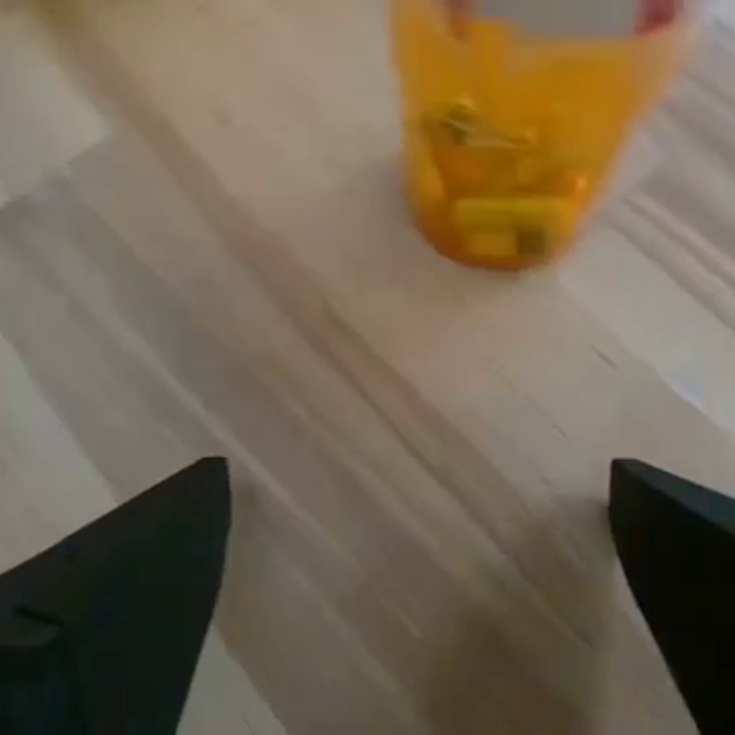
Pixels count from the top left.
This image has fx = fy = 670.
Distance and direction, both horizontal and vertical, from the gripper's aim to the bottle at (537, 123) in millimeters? Right by 13 mm, up by 55 mm.
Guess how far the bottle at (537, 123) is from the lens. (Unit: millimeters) ~90 mm.
